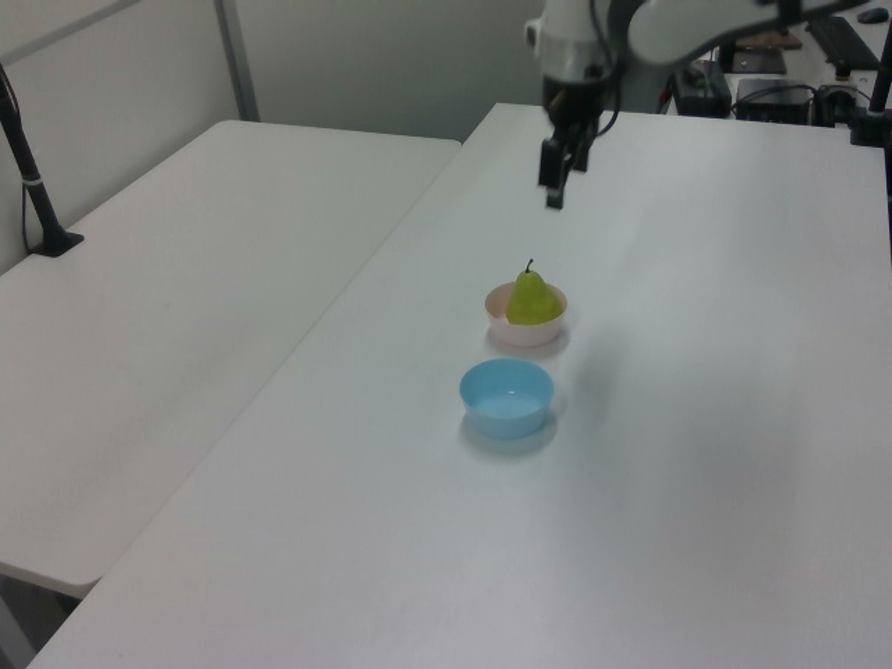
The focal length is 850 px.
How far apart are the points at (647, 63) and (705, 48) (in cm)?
5.5
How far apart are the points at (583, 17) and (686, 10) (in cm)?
14.0
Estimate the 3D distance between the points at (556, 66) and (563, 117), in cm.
6.4
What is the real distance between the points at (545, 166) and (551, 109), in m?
0.065
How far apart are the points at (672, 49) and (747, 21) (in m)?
0.070
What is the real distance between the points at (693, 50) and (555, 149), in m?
0.209
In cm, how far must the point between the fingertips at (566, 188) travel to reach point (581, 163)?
4.6
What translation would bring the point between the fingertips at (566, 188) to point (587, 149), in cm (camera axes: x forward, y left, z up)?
0.1, -2.7, 5.0
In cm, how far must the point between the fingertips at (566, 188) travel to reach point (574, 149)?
8.4
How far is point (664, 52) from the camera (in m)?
0.803
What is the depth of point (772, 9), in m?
0.774
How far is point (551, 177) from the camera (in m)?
1.012
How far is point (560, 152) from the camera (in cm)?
97.1
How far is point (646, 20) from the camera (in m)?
0.788
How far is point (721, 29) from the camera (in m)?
0.790
